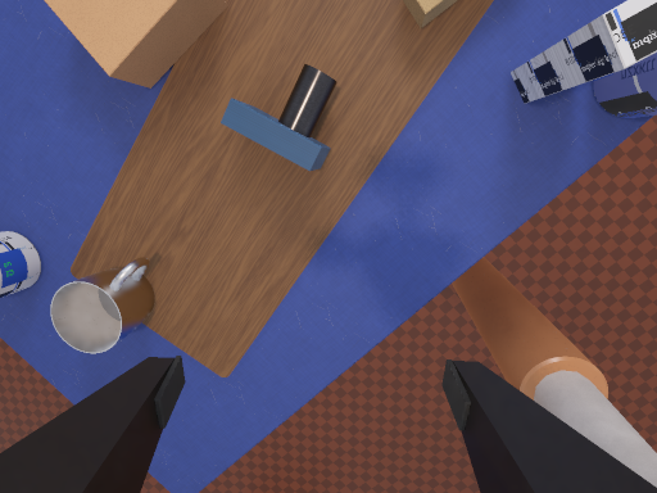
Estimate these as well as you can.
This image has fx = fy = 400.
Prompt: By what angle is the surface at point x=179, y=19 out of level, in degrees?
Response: 90

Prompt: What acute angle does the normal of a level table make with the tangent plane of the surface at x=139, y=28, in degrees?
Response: 89

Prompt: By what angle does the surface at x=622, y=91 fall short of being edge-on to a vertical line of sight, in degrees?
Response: 0

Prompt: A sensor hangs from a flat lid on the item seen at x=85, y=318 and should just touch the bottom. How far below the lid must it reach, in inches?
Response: 2.6

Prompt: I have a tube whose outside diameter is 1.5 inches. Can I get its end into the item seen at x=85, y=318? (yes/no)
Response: Yes

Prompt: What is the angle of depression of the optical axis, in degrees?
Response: 75

